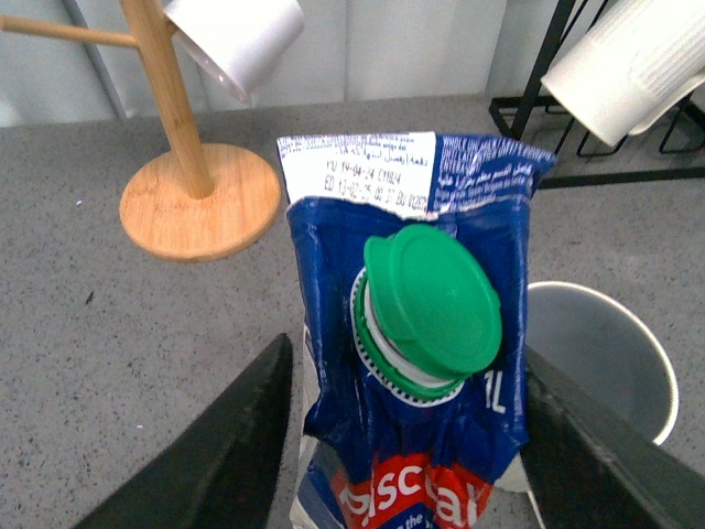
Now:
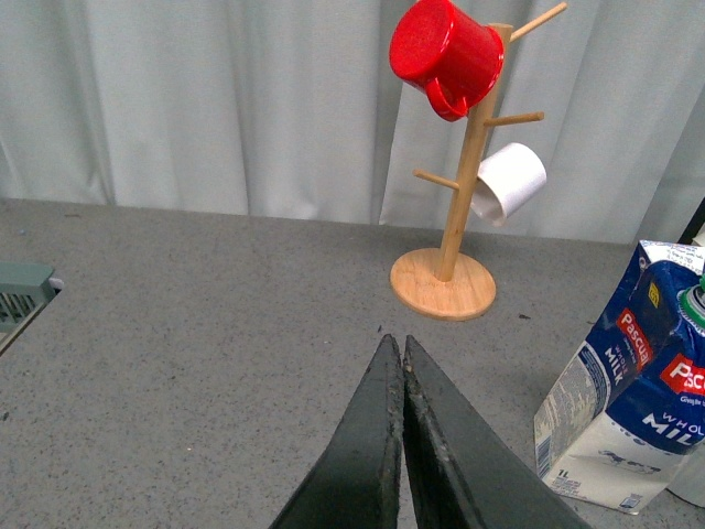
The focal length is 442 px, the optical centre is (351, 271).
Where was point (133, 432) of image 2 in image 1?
out of view
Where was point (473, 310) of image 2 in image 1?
[236, 238]
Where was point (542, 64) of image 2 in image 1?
out of view
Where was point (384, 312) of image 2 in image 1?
[103, 267]
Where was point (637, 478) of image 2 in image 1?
out of view
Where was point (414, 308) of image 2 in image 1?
[149, 251]
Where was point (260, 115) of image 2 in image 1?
out of view
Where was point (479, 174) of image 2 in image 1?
[169, 15]
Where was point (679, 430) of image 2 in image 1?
out of view
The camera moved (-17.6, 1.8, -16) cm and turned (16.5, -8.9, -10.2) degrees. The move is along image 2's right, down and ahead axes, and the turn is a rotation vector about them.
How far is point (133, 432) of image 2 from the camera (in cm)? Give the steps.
In image 1: out of view, so can't triangulate
Estimated depth ≈ 36.3 cm
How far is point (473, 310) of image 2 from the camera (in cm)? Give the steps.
In image 1: (236, 238)
Lens distortion: small
Without the rotation = (236, 238) rotated by (-16.5, 8.9, 10.2) degrees = (302, 352)
Disparity in x = 302 − 473 = -171 px
Pixels from centre = 302 − 351 = -49 px
Depth = (focal length × move right − pixels from centre × move ahead) ÷ disparity = (442 × (-17.6) − (-49) × (-16)) ÷ (-171) = (-7779.2 − 784) ÷ (-171) = -8563.2 ÷ (-171) = 50.1 cm
